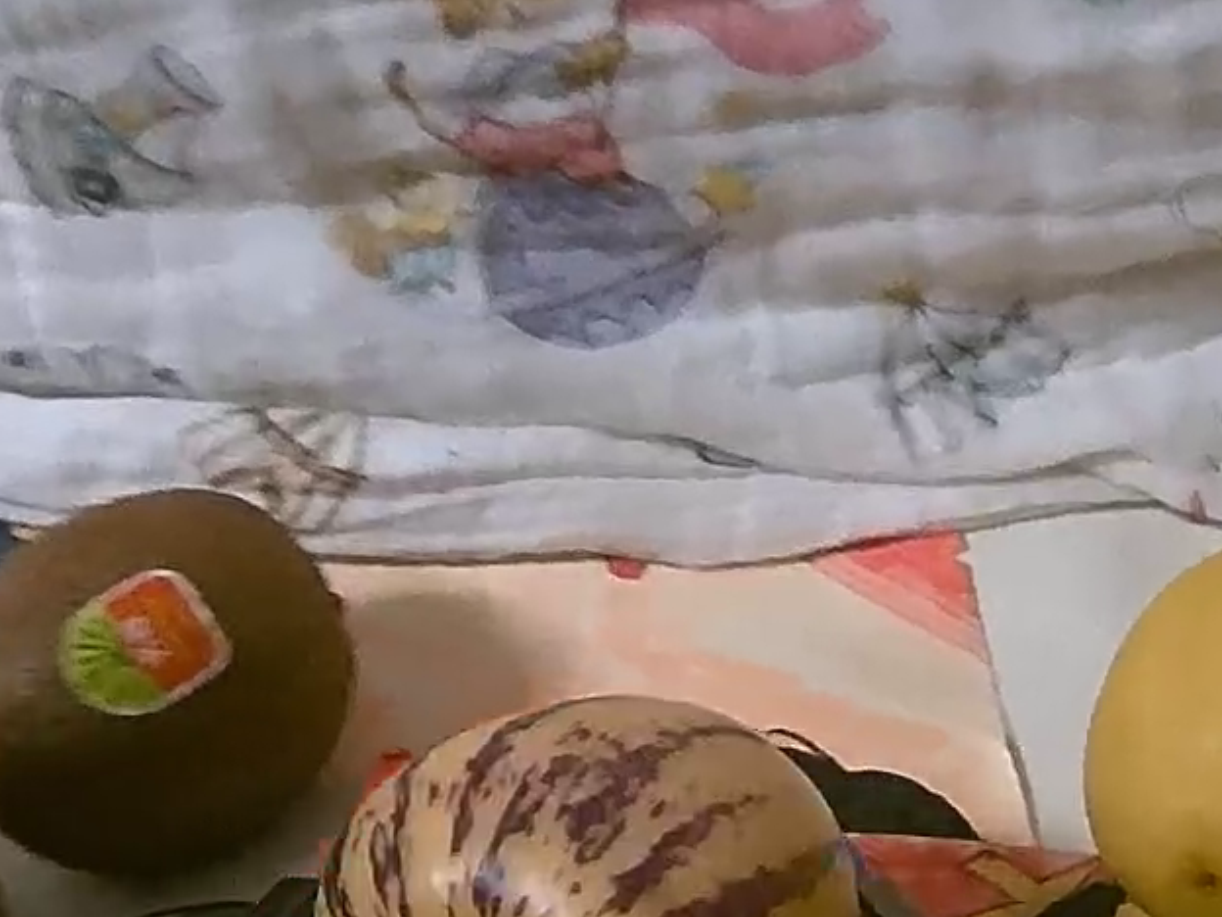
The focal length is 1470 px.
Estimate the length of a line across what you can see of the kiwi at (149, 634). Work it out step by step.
True span ≈ 5.5 cm
Endpoints: (149, 494), (149, 874)
Apparent span = 874 - 494 = 380 px
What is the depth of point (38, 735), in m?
0.19
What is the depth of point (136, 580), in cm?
19.6
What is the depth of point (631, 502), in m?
0.26
